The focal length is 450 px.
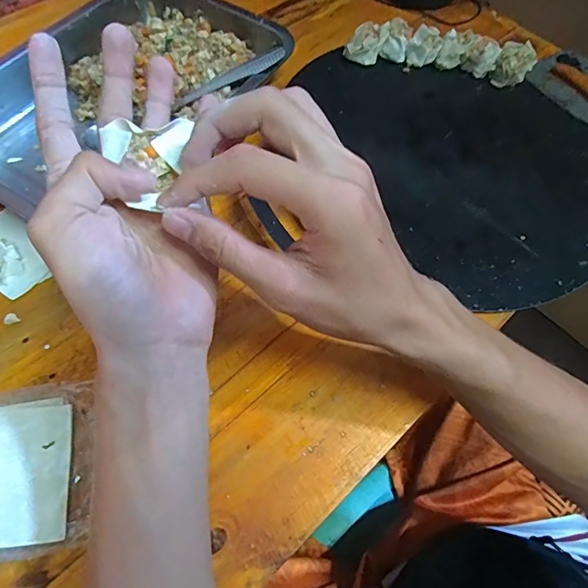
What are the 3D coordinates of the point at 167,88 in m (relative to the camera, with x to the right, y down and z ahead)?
(-0.077, -0.125, 0.272)

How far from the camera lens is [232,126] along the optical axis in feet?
0.71

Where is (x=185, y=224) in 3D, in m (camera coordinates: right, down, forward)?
(-0.052, -0.033, 0.213)

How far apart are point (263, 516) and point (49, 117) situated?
26.4 cm

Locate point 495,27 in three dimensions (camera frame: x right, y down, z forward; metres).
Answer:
(0.248, -0.327, 0.550)

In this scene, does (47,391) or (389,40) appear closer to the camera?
(47,391)

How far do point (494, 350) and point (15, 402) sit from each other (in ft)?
0.98

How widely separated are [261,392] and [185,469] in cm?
11.0

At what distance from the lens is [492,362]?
0.25 metres

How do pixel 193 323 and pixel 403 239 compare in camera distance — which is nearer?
pixel 193 323

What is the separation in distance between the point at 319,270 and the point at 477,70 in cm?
40.6

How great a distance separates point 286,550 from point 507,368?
173mm

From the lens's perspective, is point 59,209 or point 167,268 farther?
point 167,268

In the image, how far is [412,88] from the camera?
479 millimetres

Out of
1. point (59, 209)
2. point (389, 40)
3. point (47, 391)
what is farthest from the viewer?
point (389, 40)

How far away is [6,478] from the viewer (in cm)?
26.9

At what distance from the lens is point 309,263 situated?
213mm

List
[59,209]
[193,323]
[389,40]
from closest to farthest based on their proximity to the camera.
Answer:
[59,209], [193,323], [389,40]

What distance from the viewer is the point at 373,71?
480 mm

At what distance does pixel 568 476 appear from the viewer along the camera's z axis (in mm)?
286

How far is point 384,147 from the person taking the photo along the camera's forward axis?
0.43 meters

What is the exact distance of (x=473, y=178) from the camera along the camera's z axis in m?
0.43

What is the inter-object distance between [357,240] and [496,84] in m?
0.40
